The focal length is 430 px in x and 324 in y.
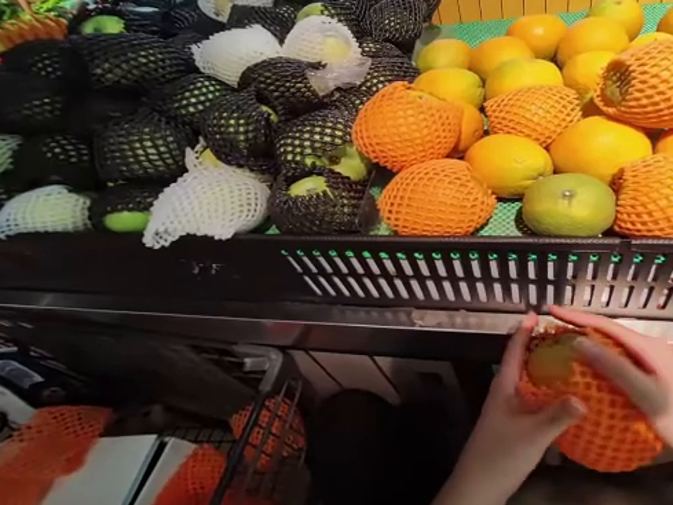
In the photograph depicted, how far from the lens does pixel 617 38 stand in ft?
1.36

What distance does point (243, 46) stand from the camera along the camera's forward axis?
0.49m

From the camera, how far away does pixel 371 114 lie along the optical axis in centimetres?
34.9

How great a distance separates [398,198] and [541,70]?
0.903 feet

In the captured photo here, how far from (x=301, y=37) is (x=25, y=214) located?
0.37 m

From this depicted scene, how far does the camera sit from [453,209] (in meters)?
0.33

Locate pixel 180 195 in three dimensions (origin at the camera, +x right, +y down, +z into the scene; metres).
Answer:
(-0.136, -0.071, 0.435)

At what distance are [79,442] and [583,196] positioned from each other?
2.469 feet

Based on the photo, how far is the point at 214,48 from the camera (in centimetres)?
50.5

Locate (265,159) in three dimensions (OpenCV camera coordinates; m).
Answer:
(-0.071, -0.128, 0.464)

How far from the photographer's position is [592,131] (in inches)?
12.40

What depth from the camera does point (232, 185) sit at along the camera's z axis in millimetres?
436

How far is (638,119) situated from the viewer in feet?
0.93

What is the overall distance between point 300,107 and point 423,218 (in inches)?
9.33

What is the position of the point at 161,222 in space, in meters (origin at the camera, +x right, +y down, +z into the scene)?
(-0.146, -0.038, 0.425)

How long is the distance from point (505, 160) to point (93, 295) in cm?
71.6

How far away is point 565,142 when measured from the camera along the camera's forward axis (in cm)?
33.1

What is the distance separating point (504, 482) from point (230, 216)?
0.33m
